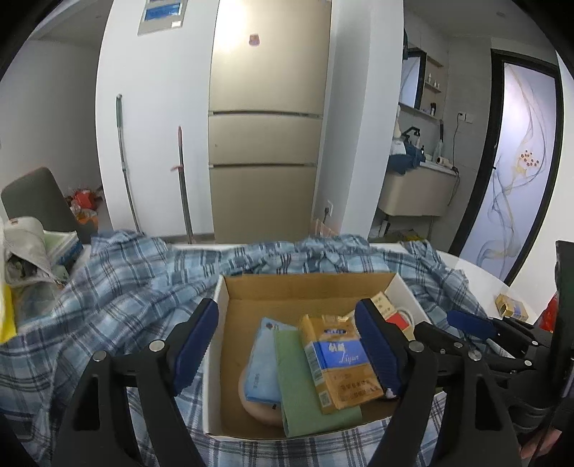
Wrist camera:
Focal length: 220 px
Along the camera's viewing axis, the blue plaid shirt at x=119, y=288 is 22.7 cm out.
A string stretched from the blue plaid shirt at x=119, y=288 to the open cardboard box at x=305, y=290 would measure 25.3 cm.
The green cloth at x=305, y=392 has a depth from the camera of 14.2 cm.
Looking through the camera, the fridge at x=265, y=144 is about 92.2 cm away.
Seen from the camera, pixel x=451, y=289 lies at a depth of 25.9 cm.
The scene depth at the open cardboard box at x=305, y=290 is 27.8 cm.
From the camera's viewpoint, the closer of pixel x=338, y=156 and the blue-and-yellow carton at x=337, y=362 is the blue-and-yellow carton at x=337, y=362.
